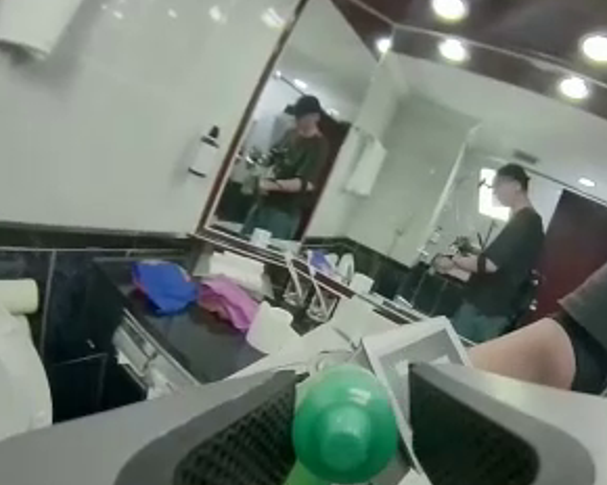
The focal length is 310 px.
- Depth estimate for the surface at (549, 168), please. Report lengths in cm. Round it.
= 188
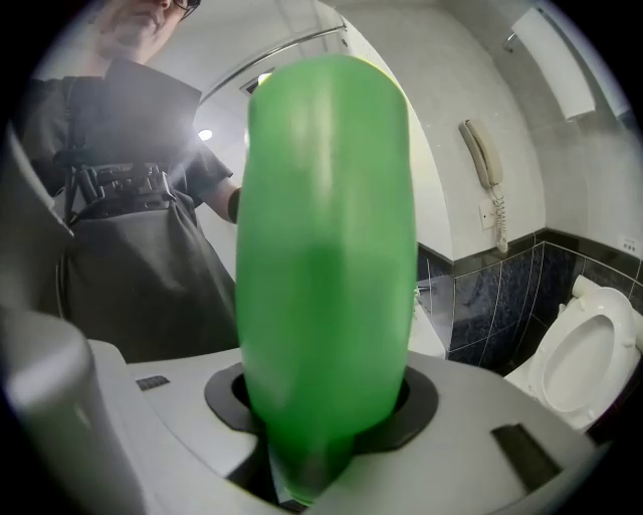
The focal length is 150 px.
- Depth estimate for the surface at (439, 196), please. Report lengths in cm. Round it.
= 39
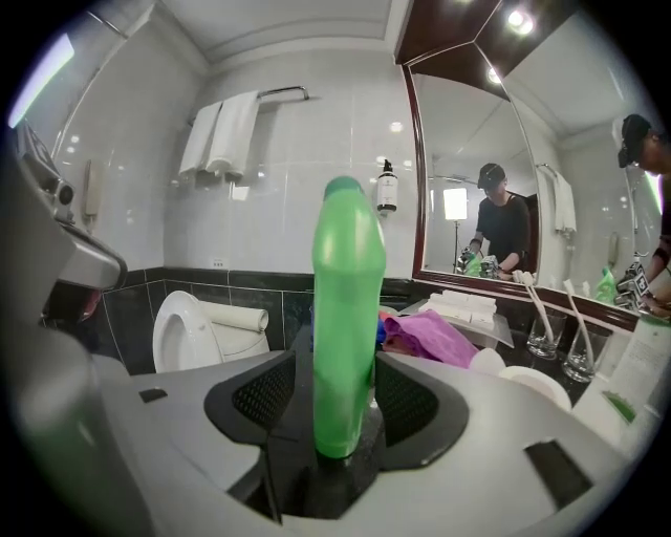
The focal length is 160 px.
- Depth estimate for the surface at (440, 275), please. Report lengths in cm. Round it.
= 46
